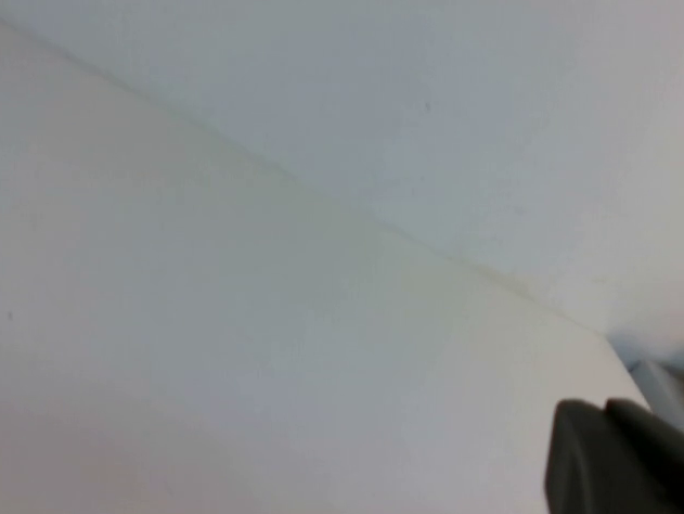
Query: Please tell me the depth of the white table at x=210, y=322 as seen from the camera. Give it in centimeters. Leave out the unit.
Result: 37.0
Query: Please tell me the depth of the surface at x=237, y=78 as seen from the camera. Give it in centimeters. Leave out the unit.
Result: 55.2
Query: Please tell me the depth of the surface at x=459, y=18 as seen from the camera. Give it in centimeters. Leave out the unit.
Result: 53.3
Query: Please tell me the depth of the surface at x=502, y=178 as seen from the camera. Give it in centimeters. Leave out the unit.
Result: 61.9
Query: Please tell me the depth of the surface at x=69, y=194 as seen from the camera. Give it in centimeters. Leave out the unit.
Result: 38.4
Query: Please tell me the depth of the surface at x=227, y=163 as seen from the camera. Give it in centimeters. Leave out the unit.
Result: 52.5
